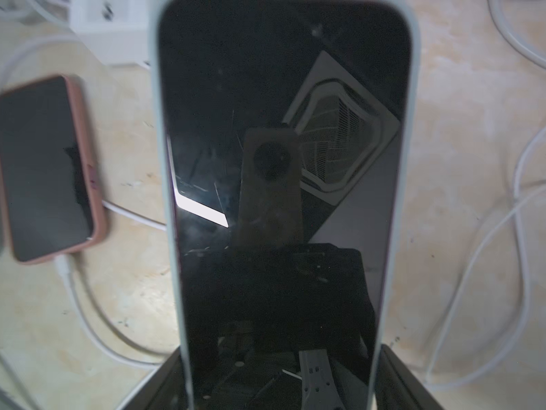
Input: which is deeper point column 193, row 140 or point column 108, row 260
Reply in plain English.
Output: point column 108, row 260
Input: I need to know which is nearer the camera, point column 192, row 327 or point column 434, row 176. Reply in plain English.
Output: The closer one is point column 192, row 327.
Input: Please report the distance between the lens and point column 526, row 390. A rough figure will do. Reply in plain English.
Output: It's 0.16 m away.
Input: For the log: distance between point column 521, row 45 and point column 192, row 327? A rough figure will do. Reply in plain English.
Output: Estimated: 0.32 m.
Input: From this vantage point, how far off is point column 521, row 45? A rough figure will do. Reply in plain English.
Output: About 0.20 m.
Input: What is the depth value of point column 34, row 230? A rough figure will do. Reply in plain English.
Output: I'd estimate 0.20 m.
